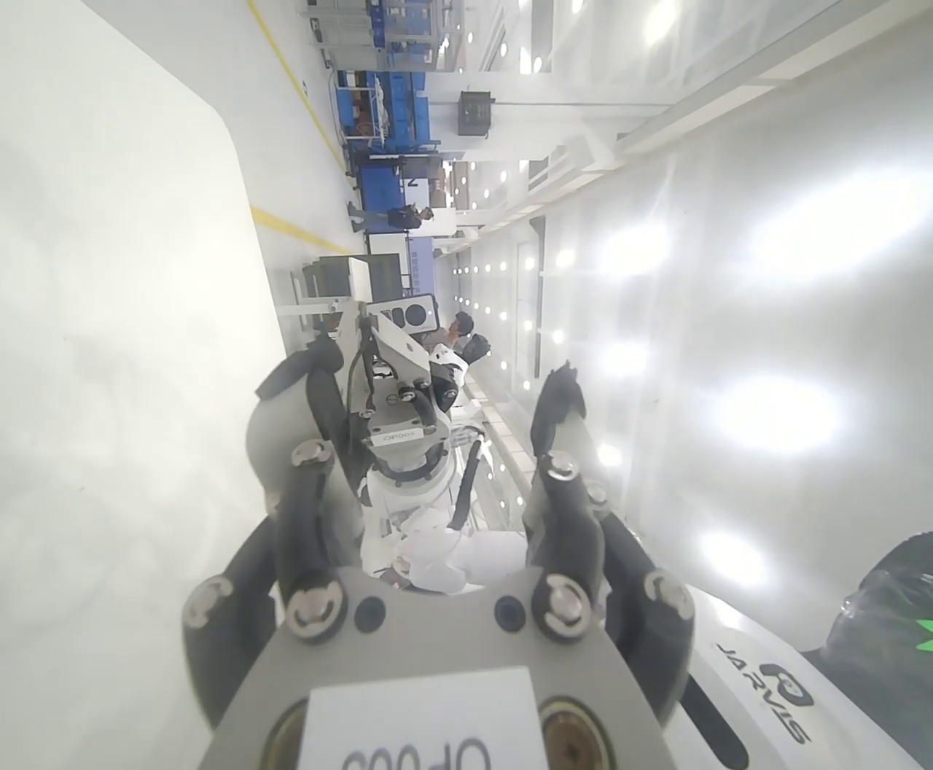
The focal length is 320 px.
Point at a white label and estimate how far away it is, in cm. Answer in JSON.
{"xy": [410, 434], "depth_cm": 21.4}
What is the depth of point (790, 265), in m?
2.981
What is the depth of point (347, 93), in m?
4.716
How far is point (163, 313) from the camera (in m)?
0.344
